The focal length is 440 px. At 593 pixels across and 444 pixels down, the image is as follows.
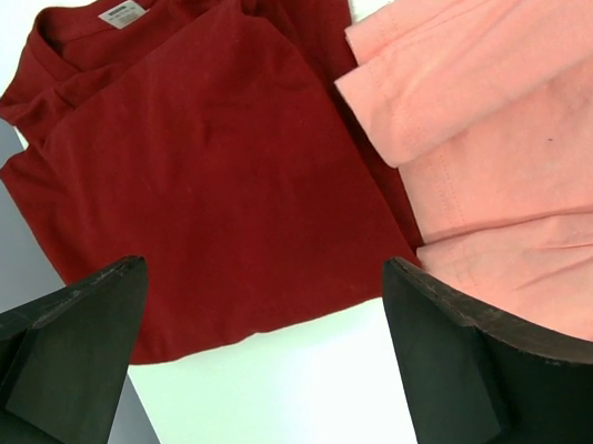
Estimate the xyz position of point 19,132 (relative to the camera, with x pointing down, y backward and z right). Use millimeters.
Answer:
(-77, -361, -240)

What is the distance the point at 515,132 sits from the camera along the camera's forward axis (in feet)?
0.719

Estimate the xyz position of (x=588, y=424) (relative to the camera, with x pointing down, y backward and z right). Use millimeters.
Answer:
(26, -57, 37)

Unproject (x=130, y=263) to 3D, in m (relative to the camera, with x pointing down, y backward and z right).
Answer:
(0.013, -0.136, -0.053)

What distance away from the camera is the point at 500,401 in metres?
0.071

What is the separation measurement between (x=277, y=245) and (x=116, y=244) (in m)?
0.136

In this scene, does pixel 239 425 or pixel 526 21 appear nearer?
pixel 526 21

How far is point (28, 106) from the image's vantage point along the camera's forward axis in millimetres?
311

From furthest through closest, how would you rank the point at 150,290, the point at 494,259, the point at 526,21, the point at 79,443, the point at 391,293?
the point at 150,290 > the point at 494,259 > the point at 526,21 > the point at 391,293 > the point at 79,443

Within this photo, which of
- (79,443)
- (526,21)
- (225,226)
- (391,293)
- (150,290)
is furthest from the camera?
(150,290)

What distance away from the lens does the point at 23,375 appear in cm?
7.9

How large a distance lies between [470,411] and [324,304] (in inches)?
6.82

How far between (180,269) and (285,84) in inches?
5.73

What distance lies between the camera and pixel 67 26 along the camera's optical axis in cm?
30.4

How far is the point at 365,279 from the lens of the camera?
0.793ft

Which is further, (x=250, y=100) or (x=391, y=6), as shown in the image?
(x=250, y=100)

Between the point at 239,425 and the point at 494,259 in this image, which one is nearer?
the point at 494,259

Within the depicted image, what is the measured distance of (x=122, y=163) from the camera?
0.295m

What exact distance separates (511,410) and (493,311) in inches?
1.19

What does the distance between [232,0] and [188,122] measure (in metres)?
0.080

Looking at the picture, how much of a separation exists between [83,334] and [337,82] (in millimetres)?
173

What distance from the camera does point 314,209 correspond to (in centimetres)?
24.4

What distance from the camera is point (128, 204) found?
0.303m
